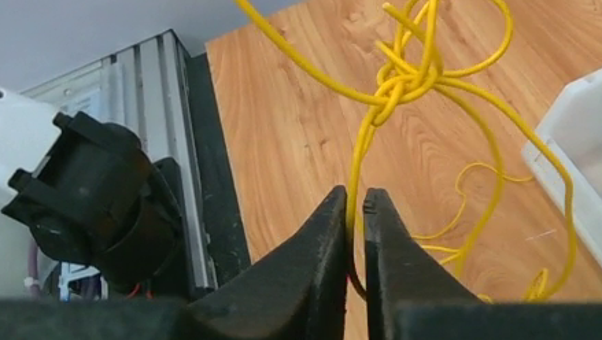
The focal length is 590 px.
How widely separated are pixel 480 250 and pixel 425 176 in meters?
0.082

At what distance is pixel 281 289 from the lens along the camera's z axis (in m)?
0.086

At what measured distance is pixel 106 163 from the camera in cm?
41.4

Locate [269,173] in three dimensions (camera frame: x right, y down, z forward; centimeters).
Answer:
(-2.6, 0.2, 53.7)

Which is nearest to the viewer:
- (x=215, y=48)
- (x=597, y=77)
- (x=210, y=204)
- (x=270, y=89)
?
(x=597, y=77)

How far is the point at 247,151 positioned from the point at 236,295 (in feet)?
1.578

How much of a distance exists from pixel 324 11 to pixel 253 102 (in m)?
0.138

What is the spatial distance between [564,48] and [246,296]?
499mm

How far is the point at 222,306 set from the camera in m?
0.079

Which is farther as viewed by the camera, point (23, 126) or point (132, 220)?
point (132, 220)

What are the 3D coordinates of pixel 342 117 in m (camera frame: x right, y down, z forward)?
(0.039, -0.049, 0.544)

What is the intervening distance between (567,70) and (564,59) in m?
0.015

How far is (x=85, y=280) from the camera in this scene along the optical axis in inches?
21.59

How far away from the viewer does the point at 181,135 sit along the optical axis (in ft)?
1.995

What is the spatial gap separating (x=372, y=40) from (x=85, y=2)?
0.323 m

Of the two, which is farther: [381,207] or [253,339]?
[381,207]

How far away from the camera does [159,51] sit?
27.91 inches

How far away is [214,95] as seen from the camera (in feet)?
2.136

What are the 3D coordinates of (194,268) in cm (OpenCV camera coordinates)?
(-8.4, 7.8, 50.3)

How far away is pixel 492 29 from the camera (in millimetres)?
543

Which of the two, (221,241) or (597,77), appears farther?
(221,241)

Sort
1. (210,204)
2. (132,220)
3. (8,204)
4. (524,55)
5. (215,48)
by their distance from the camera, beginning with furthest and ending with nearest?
(215,48) → (210,204) → (524,55) → (132,220) → (8,204)

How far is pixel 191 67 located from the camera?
0.700 metres
